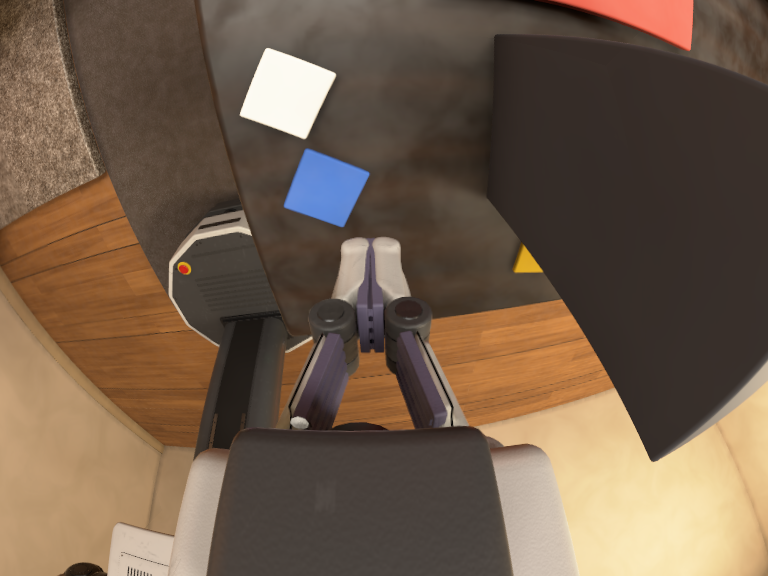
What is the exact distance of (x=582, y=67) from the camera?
0.100 m

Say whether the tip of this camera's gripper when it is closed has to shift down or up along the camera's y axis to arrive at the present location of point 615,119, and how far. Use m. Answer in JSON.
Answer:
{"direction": "up", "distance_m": 0.061}

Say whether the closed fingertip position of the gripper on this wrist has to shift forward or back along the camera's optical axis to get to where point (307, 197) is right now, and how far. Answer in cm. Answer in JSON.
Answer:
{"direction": "forward", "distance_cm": 9.5}

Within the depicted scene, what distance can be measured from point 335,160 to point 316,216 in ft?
0.154

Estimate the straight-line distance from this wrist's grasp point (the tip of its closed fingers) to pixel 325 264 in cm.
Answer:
15.0

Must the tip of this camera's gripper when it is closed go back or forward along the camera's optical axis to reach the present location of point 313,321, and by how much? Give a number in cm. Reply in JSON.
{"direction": "back", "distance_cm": 3.8}

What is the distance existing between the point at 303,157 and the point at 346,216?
5.7 centimetres

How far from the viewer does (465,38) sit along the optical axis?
16.8cm

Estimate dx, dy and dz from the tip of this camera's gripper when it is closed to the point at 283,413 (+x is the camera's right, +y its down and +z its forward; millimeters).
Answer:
(-22, 37, -55)

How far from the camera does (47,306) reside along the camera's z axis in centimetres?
118.2

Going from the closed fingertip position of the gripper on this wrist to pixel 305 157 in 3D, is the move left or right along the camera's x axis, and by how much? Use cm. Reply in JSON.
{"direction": "left", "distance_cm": 4.9}

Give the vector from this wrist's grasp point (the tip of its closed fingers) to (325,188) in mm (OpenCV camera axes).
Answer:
(-37, -68, 92)

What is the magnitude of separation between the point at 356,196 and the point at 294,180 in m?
0.047

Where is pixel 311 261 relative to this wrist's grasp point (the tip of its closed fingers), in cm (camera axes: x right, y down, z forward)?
(-5.7, -1.9, 13.9)

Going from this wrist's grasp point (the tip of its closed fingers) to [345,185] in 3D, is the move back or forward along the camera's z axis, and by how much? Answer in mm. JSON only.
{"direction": "forward", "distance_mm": 92}

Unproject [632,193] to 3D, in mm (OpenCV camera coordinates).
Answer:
(92, -35, 94)

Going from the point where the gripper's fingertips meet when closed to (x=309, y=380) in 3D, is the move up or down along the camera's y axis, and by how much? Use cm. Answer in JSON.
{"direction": "down", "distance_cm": 2.8}

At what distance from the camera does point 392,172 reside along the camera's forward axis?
23.1cm

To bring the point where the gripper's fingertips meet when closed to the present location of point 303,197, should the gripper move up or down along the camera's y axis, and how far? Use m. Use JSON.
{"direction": "up", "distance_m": 0.063}

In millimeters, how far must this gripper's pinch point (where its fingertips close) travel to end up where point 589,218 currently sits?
101
